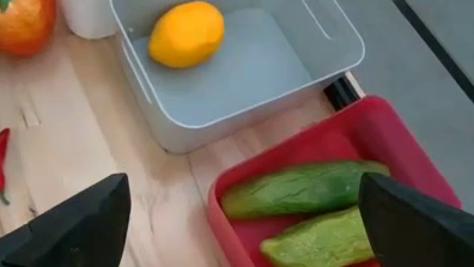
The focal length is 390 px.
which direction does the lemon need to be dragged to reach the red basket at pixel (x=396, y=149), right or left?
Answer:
right
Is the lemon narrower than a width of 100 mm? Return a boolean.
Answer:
true
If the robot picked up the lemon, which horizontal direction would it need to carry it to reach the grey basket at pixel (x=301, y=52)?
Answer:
right
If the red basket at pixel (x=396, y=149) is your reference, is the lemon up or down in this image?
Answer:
up
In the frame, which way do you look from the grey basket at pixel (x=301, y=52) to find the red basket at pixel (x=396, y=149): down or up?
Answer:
down
